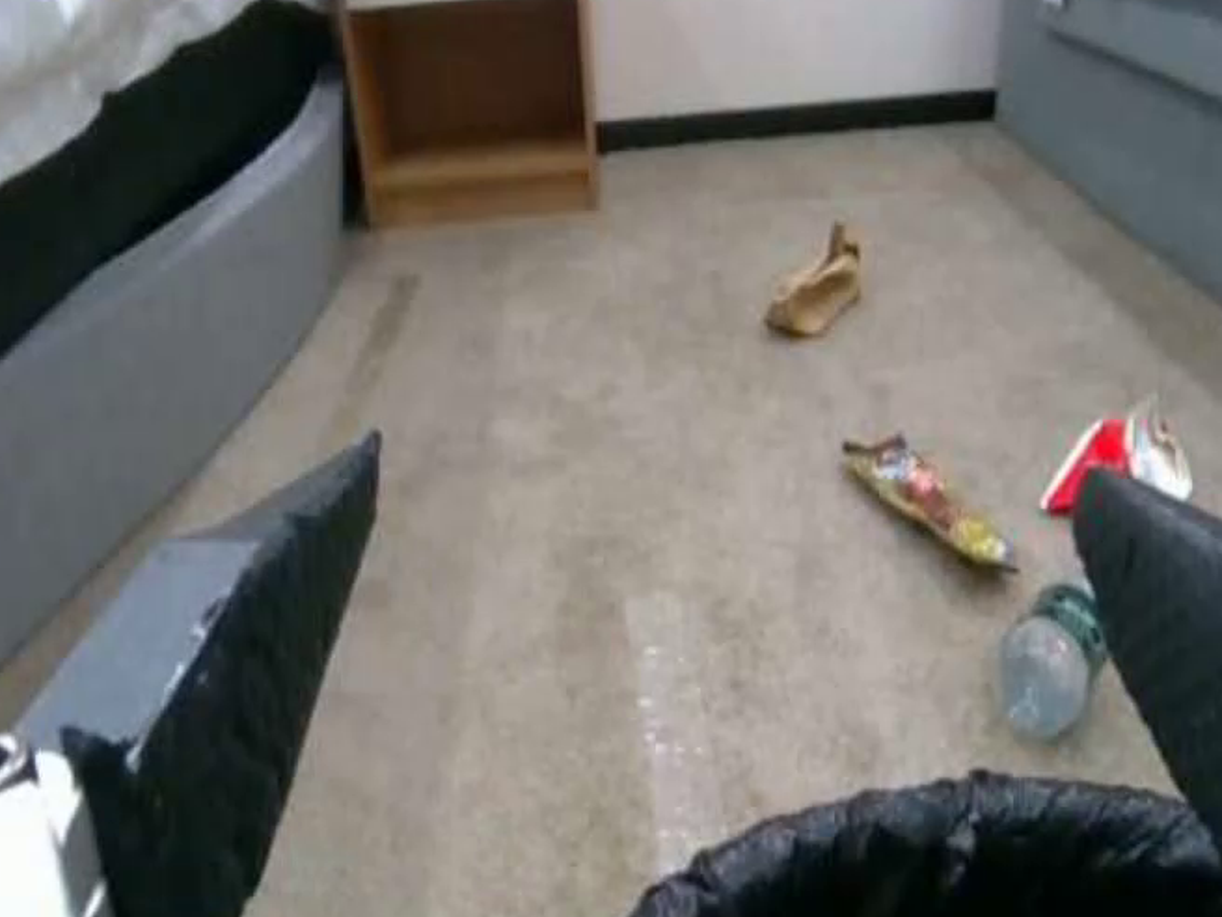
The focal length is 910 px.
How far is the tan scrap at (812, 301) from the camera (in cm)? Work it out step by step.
True span ~ 16.1 cm
Opposite edges: (784, 335), (859, 245)
Apparent span = sqrt((859 - 784)**2 + (335 - 245)**2) = 117 px
Distance from the camera = focal length * true span / apparent span = 910 * 16.1 / 117 = 125.2 cm
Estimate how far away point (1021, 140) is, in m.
1.731
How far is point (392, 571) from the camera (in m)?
0.827
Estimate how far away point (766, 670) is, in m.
0.708
